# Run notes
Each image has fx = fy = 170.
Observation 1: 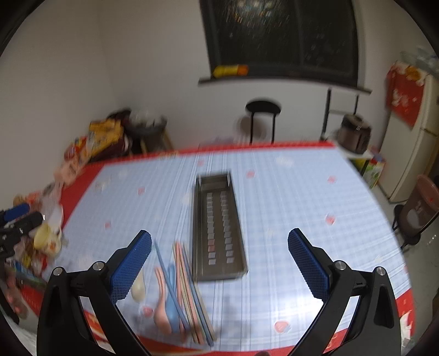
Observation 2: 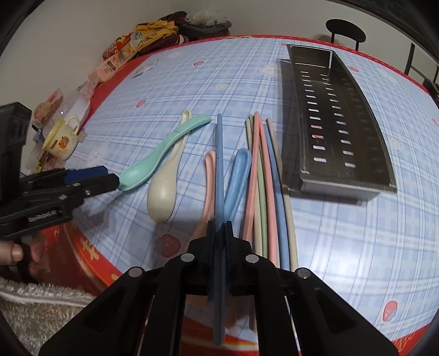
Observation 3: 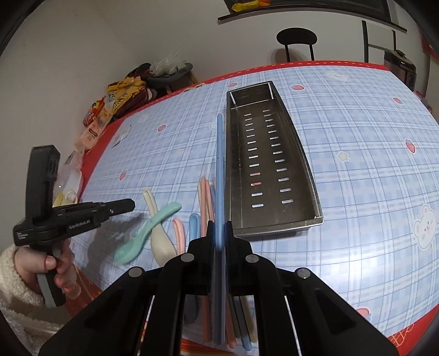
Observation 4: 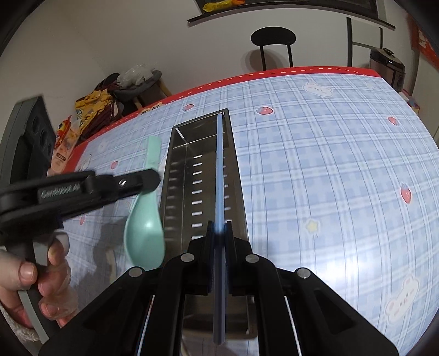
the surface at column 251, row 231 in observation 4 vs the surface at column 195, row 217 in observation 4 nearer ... The surface at column 251, row 231 in observation 4
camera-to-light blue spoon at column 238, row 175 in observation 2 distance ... 157 mm
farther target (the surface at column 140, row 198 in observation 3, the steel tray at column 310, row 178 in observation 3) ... The surface at column 140, row 198 in observation 3
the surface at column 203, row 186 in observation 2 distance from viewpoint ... 173 mm
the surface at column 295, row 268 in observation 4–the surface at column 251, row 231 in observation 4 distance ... 65 mm
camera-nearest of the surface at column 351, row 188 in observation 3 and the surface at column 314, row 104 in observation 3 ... The surface at column 351, row 188 in observation 3
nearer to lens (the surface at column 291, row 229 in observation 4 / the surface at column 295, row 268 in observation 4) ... The surface at column 295, row 268 in observation 4
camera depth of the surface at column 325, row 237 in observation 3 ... 151 mm
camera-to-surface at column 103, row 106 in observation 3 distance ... 685 mm
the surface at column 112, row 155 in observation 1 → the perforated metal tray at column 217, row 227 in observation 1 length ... 816 mm
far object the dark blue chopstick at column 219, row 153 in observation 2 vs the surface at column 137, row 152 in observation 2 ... The surface at column 137, row 152 in observation 2
